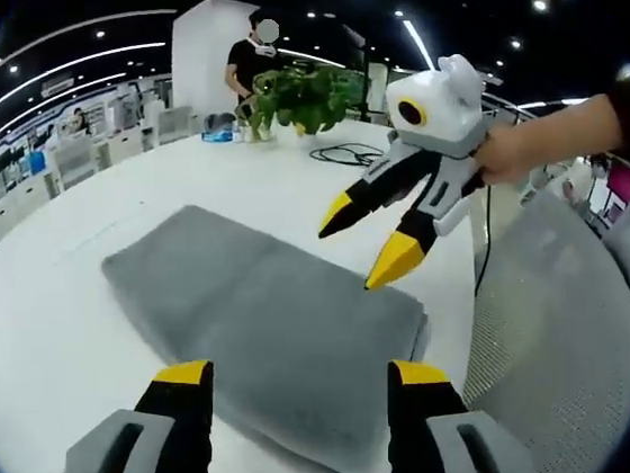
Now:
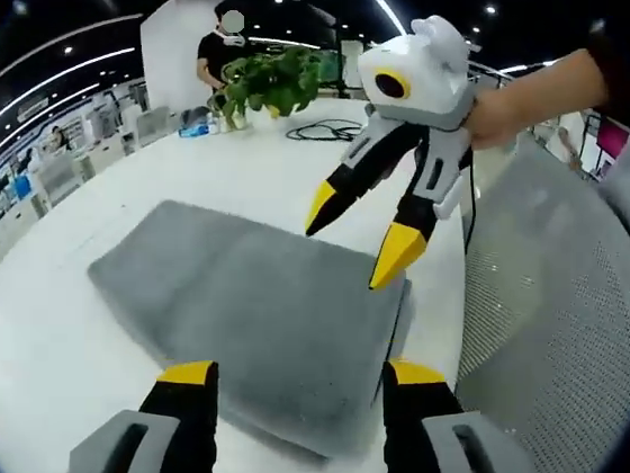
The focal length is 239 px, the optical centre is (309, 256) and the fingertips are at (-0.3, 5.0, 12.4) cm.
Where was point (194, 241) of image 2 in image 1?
[215, 250]
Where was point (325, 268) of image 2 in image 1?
[343, 289]
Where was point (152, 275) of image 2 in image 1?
[172, 278]
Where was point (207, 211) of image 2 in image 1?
[231, 221]
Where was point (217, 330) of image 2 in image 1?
[234, 341]
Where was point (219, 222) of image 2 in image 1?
[243, 234]
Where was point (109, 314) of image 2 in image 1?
[121, 312]
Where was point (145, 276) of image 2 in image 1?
[165, 279]
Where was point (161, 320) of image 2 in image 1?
[178, 324]
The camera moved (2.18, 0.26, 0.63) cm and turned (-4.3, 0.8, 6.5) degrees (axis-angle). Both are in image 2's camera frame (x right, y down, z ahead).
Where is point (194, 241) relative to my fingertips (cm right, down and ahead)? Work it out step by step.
Same point in image 1: (215, 250)
Lens distortion: too large to triangulate
Estimated depth ≈ 25.8 cm
Right of the camera ≈ -13.6 cm
Down from the camera ≈ -1.8 cm
From the fingertips = (right, down, depth) − fingertips = (-13.6, -1.8, 25.8) − (-0.3, 5.0, 12.4) = (-13.3, -6.8, 13.4) cm
Between the fingers? no
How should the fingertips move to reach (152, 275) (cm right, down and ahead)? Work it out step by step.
Same point in image 1: (172, 278)
Lens distortion: too large to triangulate
Estimated depth ≈ 22.1 cm
Right of the camera ≈ -17.3 cm
Down from the camera ≈ 2.1 cm
From the fingertips = (right, down, depth) − fingertips = (-17.3, 2.1, 22.1) − (-0.3, 5.0, 12.4) = (-17.0, -2.9, 9.7) cm
Between the fingers? no
